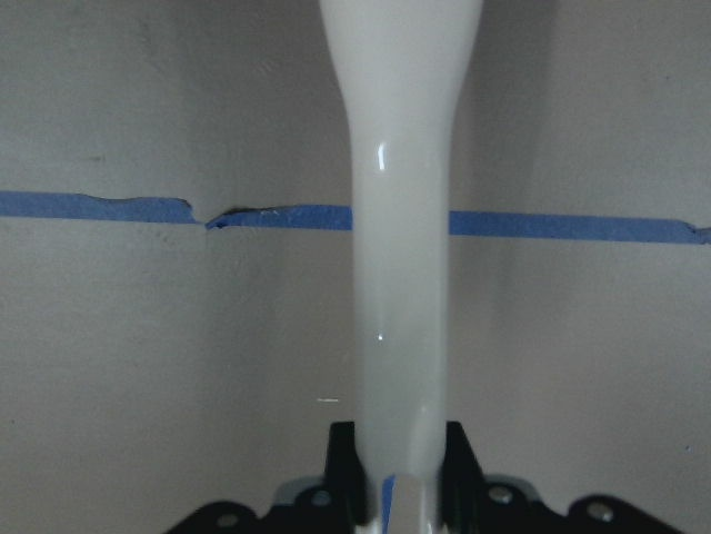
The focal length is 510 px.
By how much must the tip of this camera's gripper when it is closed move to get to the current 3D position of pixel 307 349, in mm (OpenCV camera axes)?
(-34, -23, 61)

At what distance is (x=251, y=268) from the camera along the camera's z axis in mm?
201

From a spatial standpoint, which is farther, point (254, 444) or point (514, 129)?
point (254, 444)

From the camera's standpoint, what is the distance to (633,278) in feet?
0.681

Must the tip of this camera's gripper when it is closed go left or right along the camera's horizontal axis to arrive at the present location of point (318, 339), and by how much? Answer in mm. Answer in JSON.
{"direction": "left", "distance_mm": 30}

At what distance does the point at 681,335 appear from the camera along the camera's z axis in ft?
0.727

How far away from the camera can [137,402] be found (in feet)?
0.760

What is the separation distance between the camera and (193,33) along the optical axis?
6.38 inches

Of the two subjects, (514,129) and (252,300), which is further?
(252,300)

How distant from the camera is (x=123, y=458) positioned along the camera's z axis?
0.814ft

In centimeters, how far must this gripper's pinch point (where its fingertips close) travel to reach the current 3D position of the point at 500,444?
11.0

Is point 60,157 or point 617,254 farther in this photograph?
point 617,254

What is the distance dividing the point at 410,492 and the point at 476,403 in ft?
0.371

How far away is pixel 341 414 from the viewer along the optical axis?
0.782ft

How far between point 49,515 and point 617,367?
293 millimetres

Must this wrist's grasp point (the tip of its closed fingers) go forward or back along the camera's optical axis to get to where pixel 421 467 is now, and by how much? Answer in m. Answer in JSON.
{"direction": "back", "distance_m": 0.030}

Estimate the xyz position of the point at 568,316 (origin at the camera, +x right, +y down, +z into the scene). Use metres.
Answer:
(0.086, 0.022, 0.215)

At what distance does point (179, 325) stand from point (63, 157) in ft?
0.252

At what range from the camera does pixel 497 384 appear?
231mm

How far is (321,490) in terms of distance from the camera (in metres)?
0.114

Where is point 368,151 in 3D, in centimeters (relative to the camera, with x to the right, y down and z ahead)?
(0.1, -2.6, 11.8)

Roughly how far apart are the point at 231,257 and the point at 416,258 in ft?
0.333

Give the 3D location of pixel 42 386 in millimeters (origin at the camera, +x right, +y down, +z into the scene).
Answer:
(-142, 55, 226)

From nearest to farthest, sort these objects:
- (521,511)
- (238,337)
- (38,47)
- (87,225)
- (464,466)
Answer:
1. (521,511)
2. (464,466)
3. (38,47)
4. (87,225)
5. (238,337)

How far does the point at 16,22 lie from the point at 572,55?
0.582 ft

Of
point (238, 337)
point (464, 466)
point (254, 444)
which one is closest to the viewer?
point (464, 466)

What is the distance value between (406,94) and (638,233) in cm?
13.2
